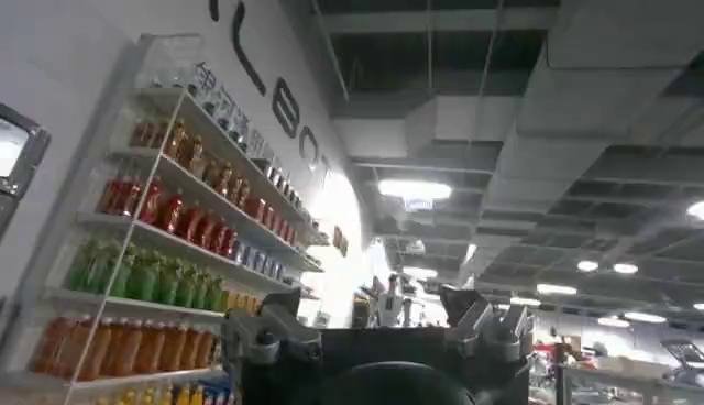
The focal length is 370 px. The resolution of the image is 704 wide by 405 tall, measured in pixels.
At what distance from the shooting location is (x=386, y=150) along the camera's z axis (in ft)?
19.224

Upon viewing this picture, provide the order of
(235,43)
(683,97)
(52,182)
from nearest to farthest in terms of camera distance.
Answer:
(52,182) → (235,43) → (683,97)

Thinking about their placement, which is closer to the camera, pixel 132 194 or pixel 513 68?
pixel 132 194

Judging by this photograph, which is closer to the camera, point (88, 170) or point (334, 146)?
point (88, 170)

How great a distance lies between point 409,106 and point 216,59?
310.0cm

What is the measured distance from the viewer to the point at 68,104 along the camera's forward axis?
1450 mm

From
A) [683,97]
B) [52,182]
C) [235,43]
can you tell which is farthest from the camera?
[683,97]

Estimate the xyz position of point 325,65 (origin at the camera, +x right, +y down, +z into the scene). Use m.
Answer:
(-0.414, -1.903, 4.805)

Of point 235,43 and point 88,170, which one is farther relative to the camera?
point 235,43

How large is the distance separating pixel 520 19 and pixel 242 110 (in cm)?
295.2

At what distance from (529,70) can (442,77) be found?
3.628ft

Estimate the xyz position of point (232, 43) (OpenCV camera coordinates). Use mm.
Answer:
(-911, -1222, 2666)

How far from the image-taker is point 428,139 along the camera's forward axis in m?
5.988

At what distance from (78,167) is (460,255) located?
904.3cm

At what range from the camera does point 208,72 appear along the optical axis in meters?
2.384

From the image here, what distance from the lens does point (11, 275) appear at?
1.260 meters

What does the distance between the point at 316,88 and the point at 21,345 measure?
3928 millimetres

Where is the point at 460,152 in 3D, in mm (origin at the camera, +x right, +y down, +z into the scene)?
(1770, -975, 6203)

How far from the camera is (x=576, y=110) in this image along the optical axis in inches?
165.81

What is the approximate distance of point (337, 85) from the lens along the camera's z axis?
531.2 centimetres

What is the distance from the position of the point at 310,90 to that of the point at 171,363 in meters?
3.500

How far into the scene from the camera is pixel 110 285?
4.236 ft

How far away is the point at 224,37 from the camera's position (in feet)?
8.415
